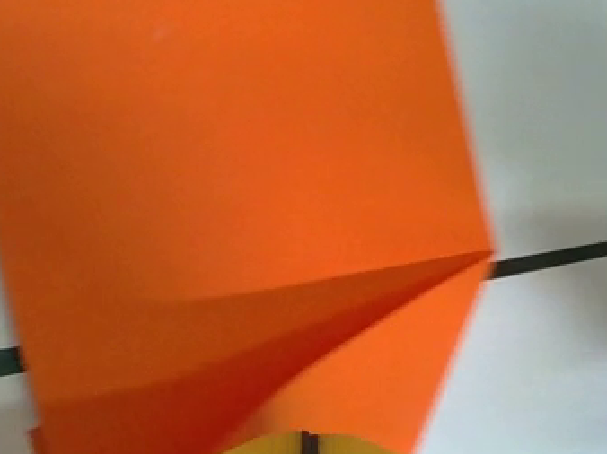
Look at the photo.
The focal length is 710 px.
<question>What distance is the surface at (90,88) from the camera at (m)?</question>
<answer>0.113</answer>
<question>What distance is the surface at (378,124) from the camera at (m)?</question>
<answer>0.147</answer>
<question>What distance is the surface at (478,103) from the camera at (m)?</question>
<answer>0.165</answer>
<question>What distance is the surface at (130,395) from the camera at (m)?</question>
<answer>0.116</answer>
